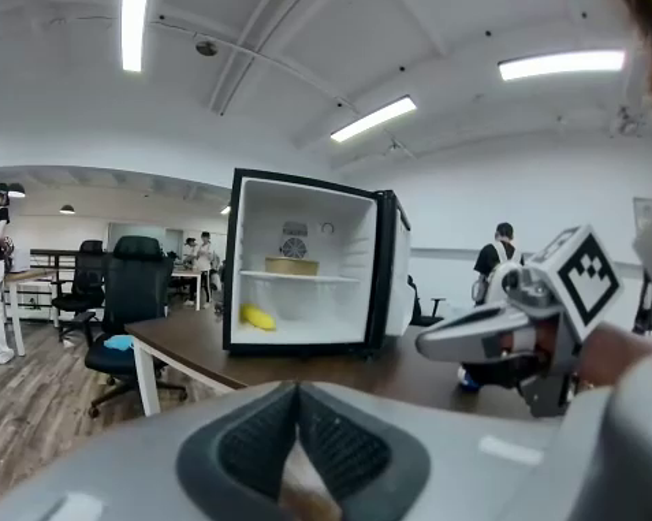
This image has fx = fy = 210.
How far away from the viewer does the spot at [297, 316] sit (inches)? About 29.1 in.
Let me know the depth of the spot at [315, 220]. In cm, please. About 77.1 cm.
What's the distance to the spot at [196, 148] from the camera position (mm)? About 2664 mm.
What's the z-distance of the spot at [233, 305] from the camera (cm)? About 46.6 cm.
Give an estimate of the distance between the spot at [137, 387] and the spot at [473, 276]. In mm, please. About 3977 mm.
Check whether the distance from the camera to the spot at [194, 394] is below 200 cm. Yes.
